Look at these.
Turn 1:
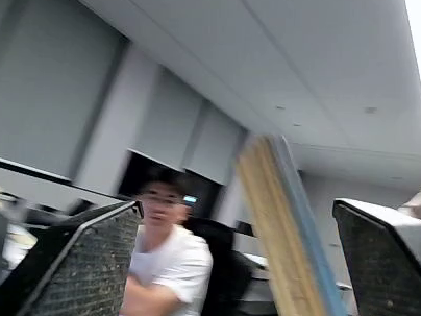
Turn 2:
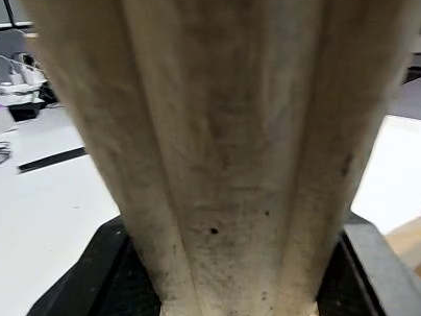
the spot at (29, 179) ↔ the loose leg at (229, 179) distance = 61.9 centimetres
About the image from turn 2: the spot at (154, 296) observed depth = 7.5 centimetres
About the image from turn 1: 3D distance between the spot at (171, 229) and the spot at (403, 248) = 116.2 centimetres
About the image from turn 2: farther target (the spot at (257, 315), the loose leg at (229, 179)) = the spot at (257, 315)
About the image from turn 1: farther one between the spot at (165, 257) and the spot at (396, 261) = the spot at (165, 257)
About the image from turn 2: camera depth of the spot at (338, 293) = 6.3 centimetres
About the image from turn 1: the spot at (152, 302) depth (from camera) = 96.4 centimetres
